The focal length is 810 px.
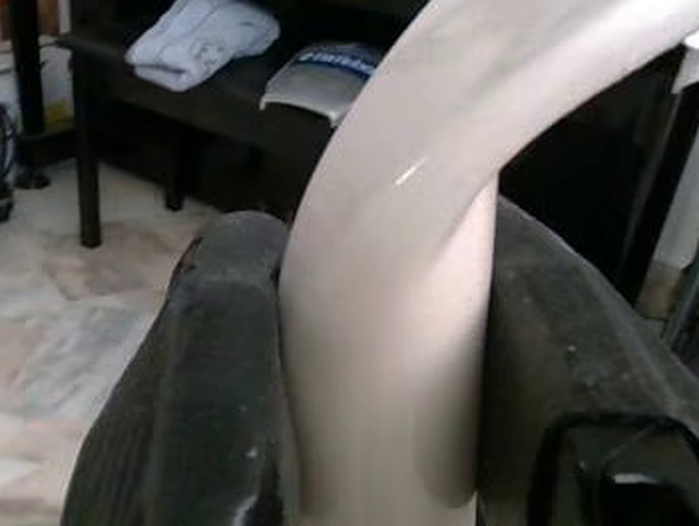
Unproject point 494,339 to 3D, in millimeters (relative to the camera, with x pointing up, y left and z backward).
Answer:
(-7, -13, -74)

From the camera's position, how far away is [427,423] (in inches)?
2.89

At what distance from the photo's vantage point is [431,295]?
0.067 m

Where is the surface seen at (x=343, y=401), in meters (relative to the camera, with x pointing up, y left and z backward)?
(-0.012, 0.001, -0.072)

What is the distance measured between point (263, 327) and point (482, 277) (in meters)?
0.019

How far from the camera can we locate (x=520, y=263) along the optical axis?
77 mm

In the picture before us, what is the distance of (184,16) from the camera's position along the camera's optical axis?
1.317 m

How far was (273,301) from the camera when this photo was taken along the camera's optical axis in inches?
2.85

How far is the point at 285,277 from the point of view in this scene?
2.85 inches

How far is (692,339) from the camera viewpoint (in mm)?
934

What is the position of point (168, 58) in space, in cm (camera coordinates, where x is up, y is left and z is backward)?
(32.9, 29.3, -127.3)

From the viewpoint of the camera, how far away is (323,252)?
0.068 m

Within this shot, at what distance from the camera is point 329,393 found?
0.072m
